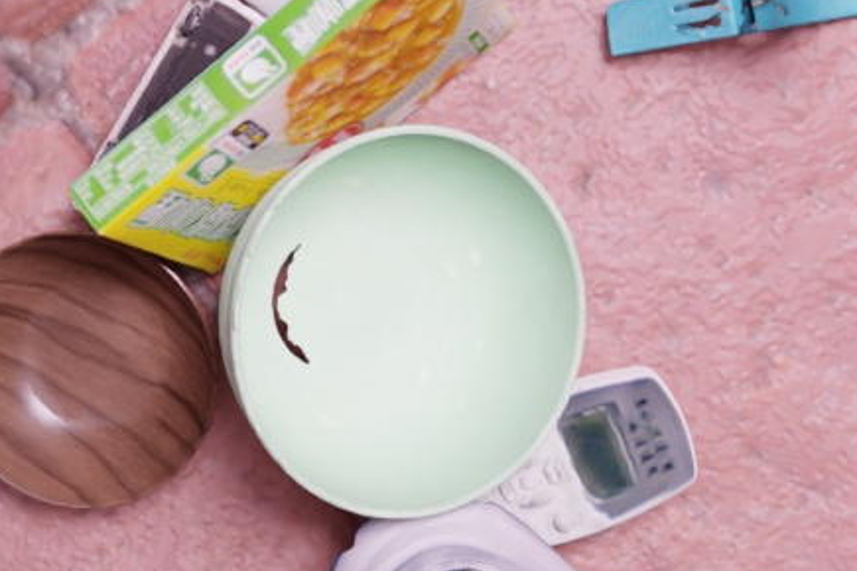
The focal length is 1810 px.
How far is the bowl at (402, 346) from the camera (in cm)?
71.9
